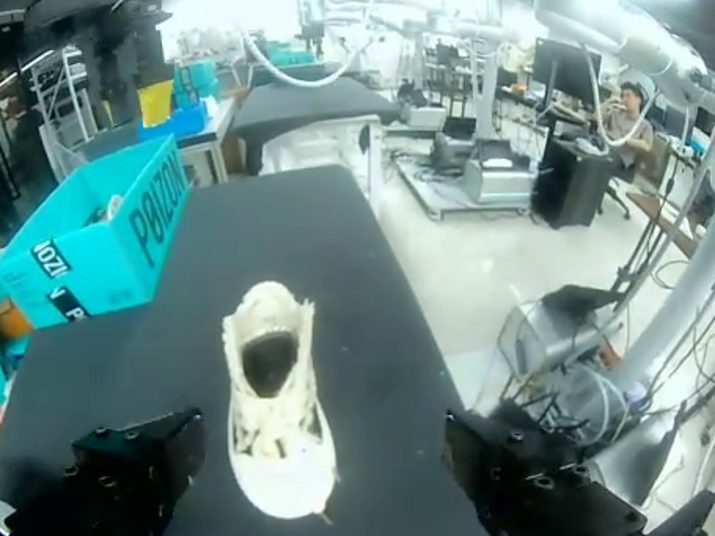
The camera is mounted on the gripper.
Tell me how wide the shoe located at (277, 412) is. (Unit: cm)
8
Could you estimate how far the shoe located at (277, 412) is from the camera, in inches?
10
